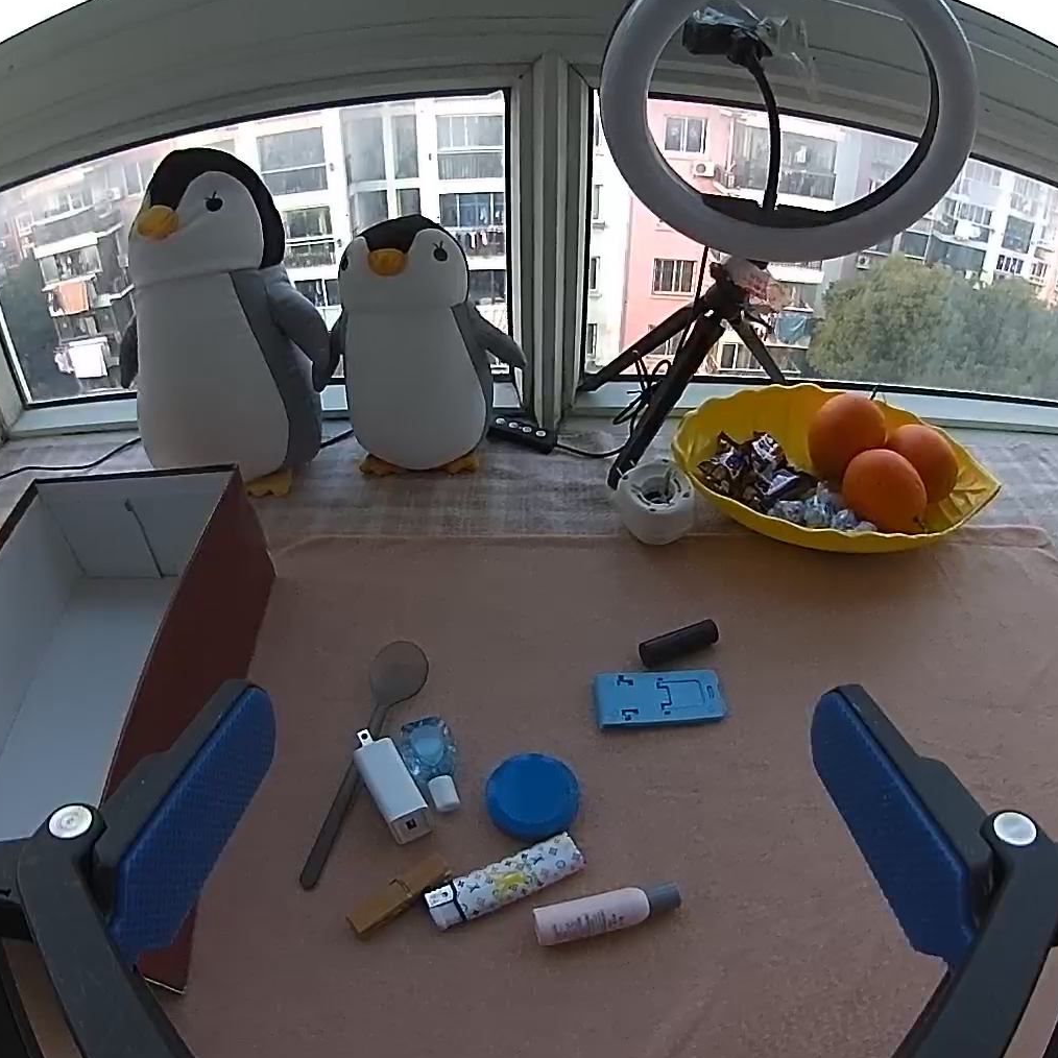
Operator: Which side edge of the image does the white tape roll fail to be nearer to than the white charger, right or left?
Robot: Left.
Operator: Which way would a fan aimed from the pink tube at the wooden clothespin push the air, right or left as seen by the camera?
Robot: Left.
Operator: If the white charger were nudged slightly to the left from the camera's view, would the white charger and the black cylinder at (677, 644) end up closer together or further apart?
Robot: Further apart.
Operator: If you removed whichever of the white tape roll or the wooden clothespin is further right in the image, which would remain?
Robot: The wooden clothespin.
Operator: Does the wooden clothespin miss out on being the more distant of it and the black cylinder at (677, 644) from the lens?
Robot: Yes.
